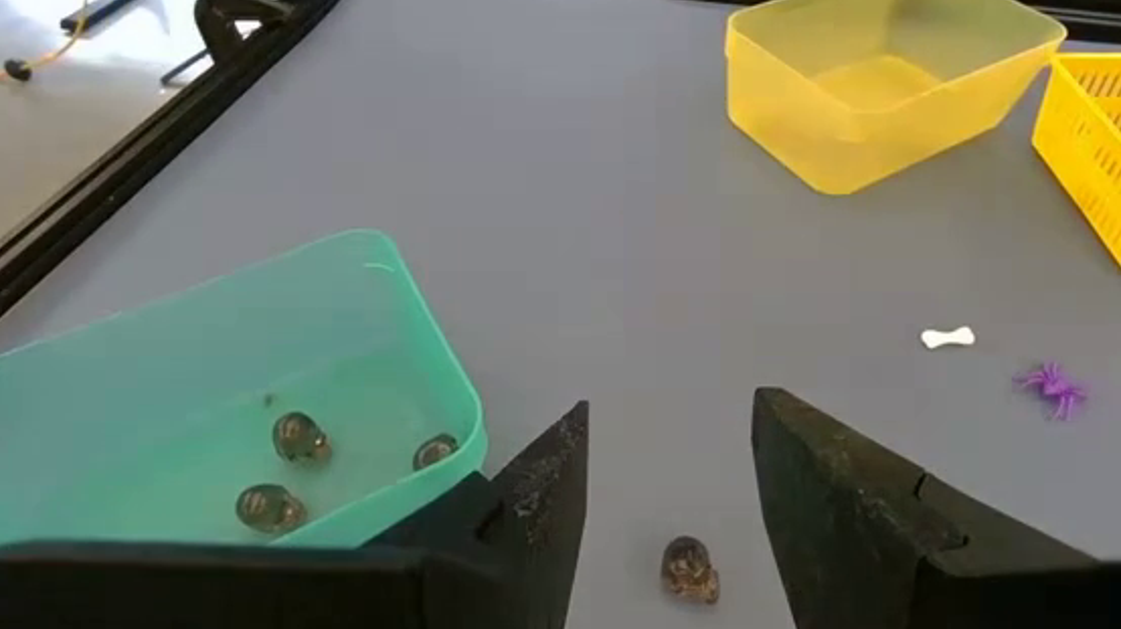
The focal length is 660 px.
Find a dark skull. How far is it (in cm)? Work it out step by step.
Position in the image: (691, 571)
Edges: (690, 536), (690, 601)
Apparent size = 601 - 536 = 65 px
Real size ~ 2.3 cm
Depth = focal length * real size / apparent size = 660 * 2.3 / 65 = 23.4 cm
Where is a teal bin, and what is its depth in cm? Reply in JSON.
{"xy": [189, 411], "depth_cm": 29.8}
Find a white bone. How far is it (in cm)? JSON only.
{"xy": [941, 338], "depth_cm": 32.5}
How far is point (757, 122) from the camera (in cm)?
41.9
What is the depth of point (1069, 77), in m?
0.386
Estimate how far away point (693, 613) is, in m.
0.244
